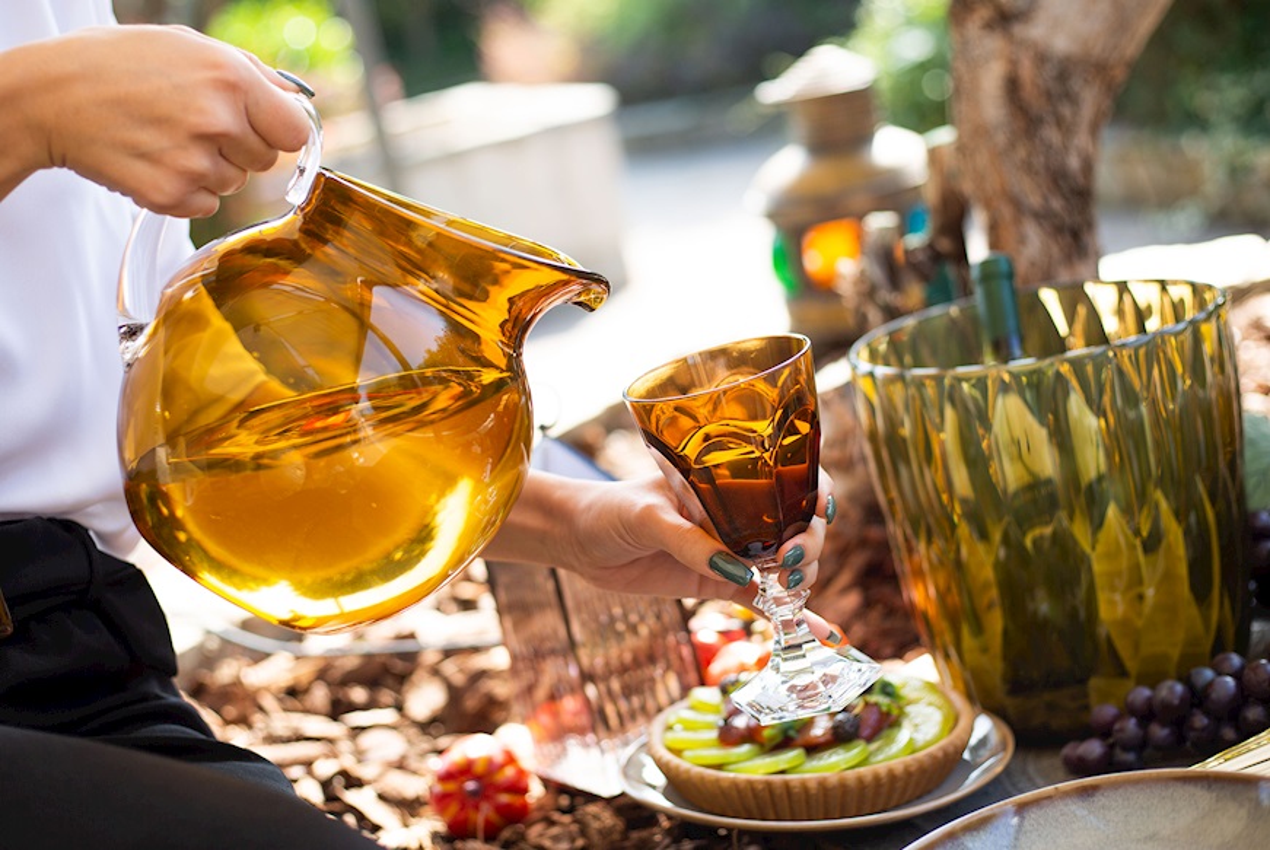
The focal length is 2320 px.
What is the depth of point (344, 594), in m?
0.976
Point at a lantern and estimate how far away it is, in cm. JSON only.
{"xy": [837, 194], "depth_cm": 238.6}
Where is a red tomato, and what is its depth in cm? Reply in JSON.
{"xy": [480, 788], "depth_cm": 135.0}
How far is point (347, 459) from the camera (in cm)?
95.9
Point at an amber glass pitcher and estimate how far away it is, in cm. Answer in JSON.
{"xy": [330, 398], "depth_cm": 96.8}
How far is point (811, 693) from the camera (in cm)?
101.6
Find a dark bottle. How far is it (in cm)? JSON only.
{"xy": [998, 308], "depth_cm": 130.0}
